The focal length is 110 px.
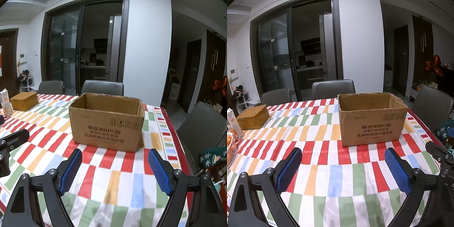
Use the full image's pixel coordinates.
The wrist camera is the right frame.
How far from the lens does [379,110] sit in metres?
0.306

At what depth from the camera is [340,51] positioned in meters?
1.274

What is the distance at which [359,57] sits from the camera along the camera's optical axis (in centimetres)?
131.4

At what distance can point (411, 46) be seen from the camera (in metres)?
1.825

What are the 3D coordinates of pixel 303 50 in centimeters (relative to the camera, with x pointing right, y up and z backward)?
(-132.2, 221.4, -315.4)

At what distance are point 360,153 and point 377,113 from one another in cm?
15.3

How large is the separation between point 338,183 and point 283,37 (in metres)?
1.930

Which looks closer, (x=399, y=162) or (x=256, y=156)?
(x=399, y=162)

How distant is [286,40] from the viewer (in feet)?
4.072

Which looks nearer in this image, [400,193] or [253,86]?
[400,193]

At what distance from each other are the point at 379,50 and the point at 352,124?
1384 millimetres

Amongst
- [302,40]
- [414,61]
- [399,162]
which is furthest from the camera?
[302,40]

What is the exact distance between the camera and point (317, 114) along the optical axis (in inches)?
24.30

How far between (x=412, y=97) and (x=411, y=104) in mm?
185

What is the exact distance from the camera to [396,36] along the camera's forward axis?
2.379 metres

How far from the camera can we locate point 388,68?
10.538 feet

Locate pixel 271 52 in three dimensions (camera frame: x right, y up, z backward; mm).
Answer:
(-1169, 1051, -1312)
